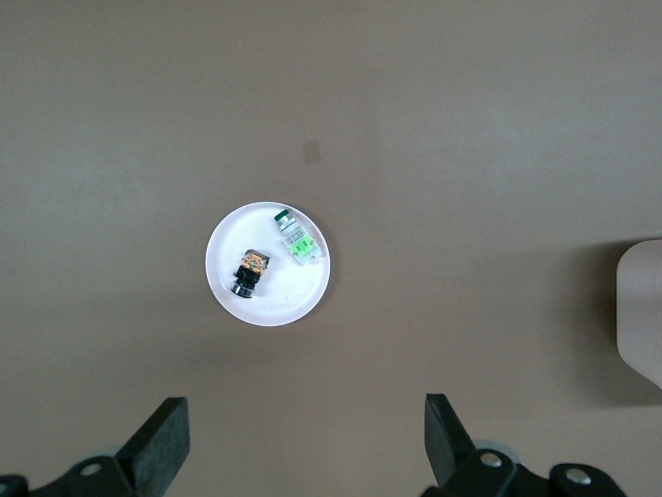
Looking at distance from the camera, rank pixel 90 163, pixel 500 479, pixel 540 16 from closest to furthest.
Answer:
1. pixel 500 479
2. pixel 540 16
3. pixel 90 163

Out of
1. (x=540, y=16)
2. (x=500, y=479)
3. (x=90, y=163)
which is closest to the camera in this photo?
(x=500, y=479)

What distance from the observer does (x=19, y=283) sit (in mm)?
619

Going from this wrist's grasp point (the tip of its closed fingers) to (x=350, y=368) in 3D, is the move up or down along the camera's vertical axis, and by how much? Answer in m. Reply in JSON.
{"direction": "down", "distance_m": 0.115}

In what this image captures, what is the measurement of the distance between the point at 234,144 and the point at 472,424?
0.560 m

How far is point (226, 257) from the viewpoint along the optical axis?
0.605m

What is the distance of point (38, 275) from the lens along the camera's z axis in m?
0.617

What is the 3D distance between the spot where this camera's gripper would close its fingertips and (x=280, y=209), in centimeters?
44.9

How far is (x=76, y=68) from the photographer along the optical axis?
1.901 feet

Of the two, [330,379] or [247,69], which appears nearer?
[247,69]

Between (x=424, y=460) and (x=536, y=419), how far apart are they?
18.5cm

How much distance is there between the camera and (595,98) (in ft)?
1.846

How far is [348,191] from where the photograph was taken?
588mm

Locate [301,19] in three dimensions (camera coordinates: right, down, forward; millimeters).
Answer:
(-46, -330, 562)

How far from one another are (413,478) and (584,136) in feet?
1.906

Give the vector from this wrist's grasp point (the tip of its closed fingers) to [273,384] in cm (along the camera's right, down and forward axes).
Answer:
(-8.4, 14.4, 46.2)

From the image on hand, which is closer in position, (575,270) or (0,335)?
(575,270)

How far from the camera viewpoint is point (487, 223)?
1.927 ft

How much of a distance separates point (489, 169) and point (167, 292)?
51.6 cm

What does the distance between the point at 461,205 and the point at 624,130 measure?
0.823ft

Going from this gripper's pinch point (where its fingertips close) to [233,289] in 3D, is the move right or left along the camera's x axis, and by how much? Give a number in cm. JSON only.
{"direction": "left", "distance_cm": 13.7}

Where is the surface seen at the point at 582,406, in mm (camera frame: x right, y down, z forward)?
(385, 237, 614)

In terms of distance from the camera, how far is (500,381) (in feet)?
2.014

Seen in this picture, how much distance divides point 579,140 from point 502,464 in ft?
1.973

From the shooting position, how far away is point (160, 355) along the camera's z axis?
0.626 meters

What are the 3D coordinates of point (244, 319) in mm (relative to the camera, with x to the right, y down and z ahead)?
(-134, 99, 600)
